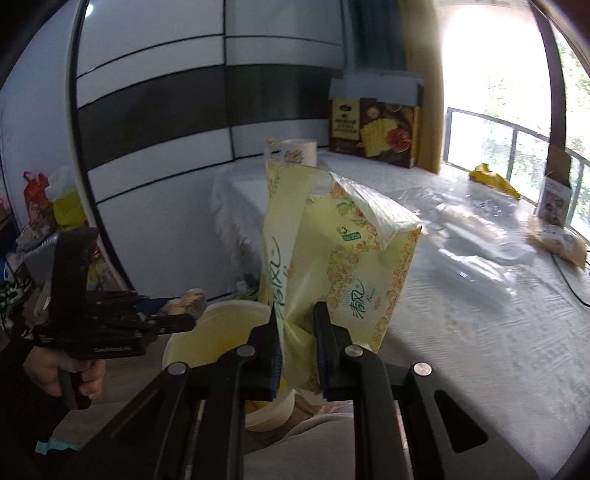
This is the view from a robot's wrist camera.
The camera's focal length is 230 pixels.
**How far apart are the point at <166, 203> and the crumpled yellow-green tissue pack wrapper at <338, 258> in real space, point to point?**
788 mm

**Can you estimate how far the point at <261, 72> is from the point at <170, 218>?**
643 mm

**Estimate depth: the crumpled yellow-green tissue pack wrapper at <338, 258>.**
113 mm

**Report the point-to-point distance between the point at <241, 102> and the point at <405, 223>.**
792 mm

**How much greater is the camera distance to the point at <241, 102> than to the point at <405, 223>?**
555 mm

